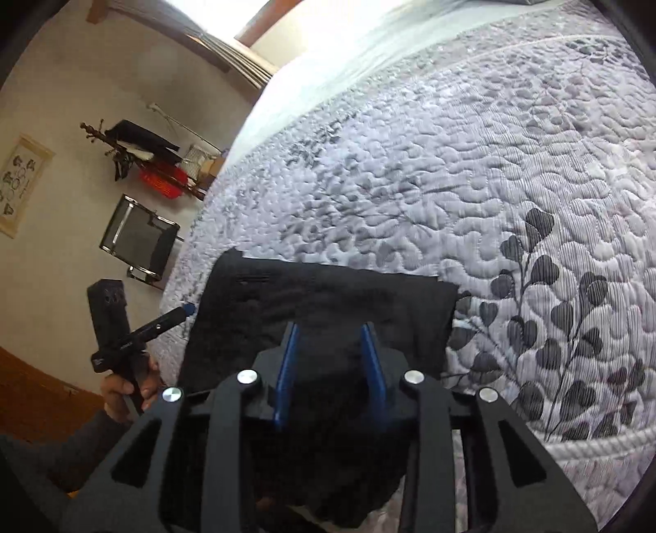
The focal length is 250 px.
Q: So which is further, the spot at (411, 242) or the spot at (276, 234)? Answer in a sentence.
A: Of the spot at (411, 242) and the spot at (276, 234), the camera is farther from the spot at (276, 234).
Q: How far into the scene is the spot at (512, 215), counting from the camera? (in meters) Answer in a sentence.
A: The distance between the lens and the spot at (512, 215) is 0.161 m.
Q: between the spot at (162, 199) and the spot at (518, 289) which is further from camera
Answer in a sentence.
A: Of the pair the spot at (162, 199) and the spot at (518, 289), the one farther out is the spot at (162, 199).
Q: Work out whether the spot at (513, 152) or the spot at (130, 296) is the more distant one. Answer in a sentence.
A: Measured from the camera, the farther of the spot at (513, 152) and the spot at (130, 296) is the spot at (130, 296).
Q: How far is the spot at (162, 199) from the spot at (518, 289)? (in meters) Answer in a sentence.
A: The spot at (162, 199) and the spot at (518, 289) are 2.525 m apart.
